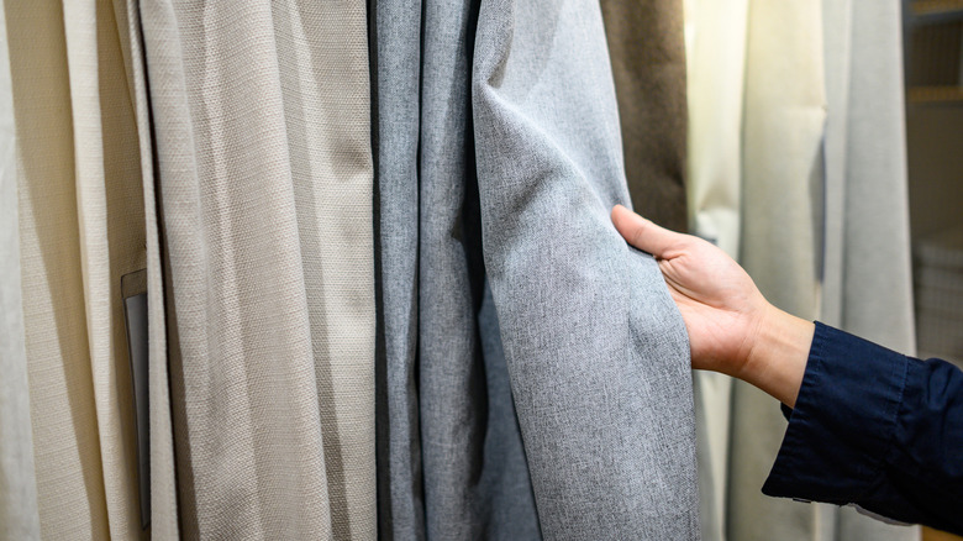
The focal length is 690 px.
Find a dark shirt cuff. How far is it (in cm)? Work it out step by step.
Location: (840, 420)
Edges: (811, 499), (868, 342)
Apparent size = sqrt((868 - 811)^2 + (499 - 342)^2) = 167 px
Physical size ≈ 11.0 cm
Depth = focal length * physical size / apparent size = 690 * 11.0 / 167 = 45.4 cm
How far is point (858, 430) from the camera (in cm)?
45.3
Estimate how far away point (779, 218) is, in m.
0.523
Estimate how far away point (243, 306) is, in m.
0.358
